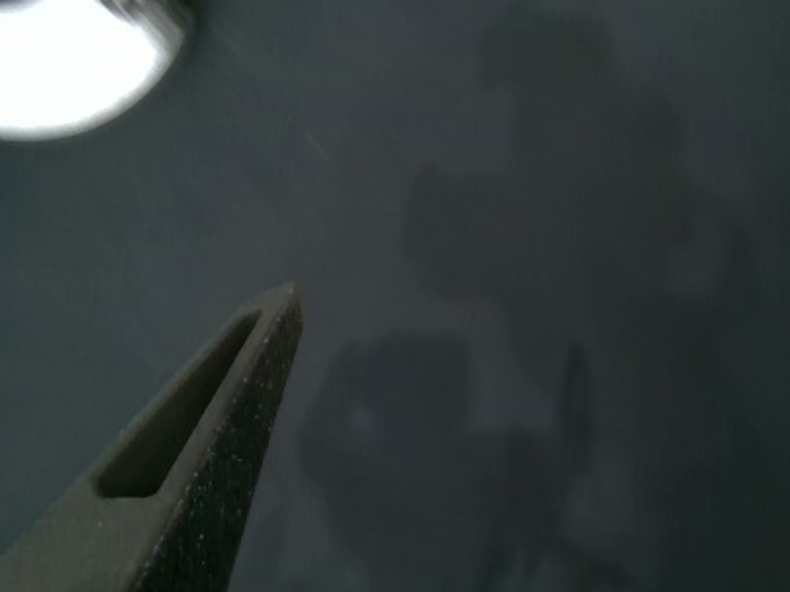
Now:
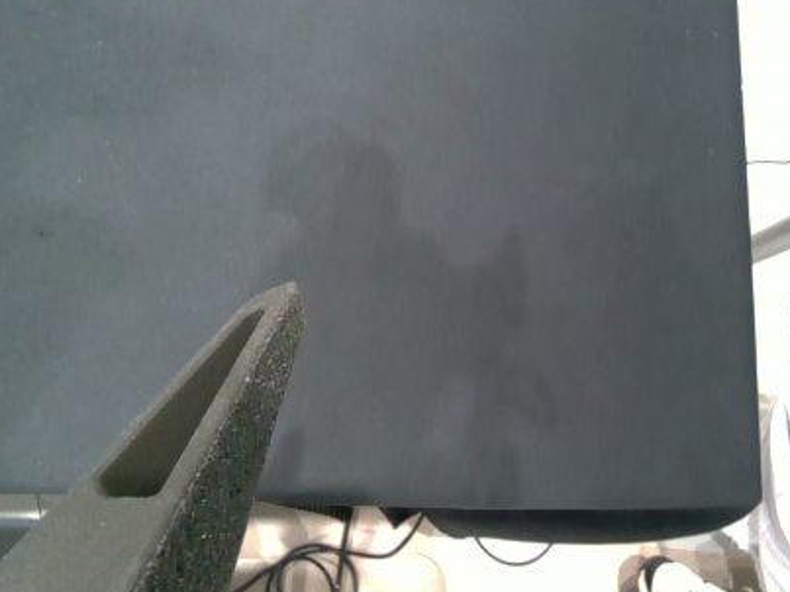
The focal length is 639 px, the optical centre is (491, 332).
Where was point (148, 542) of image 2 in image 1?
on the gripper
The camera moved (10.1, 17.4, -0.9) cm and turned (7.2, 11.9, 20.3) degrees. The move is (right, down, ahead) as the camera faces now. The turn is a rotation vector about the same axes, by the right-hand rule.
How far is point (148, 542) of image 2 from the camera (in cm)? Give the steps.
In image 1: it moves with the camera, so can't triangulate
Depth ≈ 7.0 cm
